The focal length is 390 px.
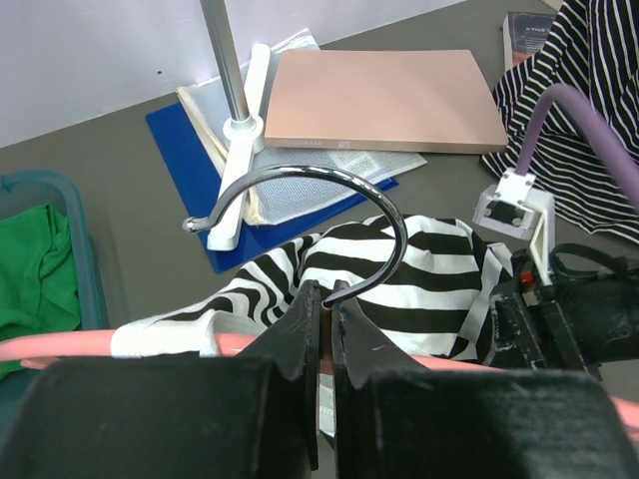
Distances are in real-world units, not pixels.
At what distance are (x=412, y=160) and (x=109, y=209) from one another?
39.7 centimetres

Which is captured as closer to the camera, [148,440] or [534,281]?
[148,440]

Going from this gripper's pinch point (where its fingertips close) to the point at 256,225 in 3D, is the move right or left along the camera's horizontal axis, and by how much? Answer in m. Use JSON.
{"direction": "left", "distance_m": 0.079}

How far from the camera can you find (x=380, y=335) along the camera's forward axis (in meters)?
0.092

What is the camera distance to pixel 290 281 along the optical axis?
0.295 meters

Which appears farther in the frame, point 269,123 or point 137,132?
point 137,132

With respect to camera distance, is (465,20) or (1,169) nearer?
(1,169)

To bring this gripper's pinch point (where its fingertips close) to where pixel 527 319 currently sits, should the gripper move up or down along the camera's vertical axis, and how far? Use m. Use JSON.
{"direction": "down", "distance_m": 0.031}

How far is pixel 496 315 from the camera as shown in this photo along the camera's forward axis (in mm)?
256

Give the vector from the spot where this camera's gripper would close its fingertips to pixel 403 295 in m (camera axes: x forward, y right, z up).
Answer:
(0.165, 0.063, -0.026)

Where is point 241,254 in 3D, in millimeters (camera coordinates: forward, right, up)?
(451, -96, -17)

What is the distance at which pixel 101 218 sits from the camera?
496 mm

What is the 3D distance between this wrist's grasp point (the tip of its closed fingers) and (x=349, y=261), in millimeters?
164

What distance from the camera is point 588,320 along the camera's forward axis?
237mm

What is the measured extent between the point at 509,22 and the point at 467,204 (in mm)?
370

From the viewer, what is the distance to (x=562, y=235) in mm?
439

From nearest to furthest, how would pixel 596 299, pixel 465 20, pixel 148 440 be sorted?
pixel 148 440, pixel 596 299, pixel 465 20

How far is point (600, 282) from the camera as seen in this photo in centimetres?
24.5

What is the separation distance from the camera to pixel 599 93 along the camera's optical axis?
1.265 ft

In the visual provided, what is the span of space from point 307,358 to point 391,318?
0.241 metres

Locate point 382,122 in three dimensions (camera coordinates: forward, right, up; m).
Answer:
(0.504, 0.075, 0.153)

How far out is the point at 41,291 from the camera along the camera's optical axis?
41.4 centimetres

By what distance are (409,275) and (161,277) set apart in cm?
28.4

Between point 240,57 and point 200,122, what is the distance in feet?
0.466

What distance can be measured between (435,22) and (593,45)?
355mm

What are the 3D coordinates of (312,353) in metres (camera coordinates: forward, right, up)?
(0.081, -0.003, -0.024)

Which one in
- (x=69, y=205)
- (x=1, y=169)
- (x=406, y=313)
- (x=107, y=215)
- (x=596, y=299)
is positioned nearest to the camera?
(x=596, y=299)
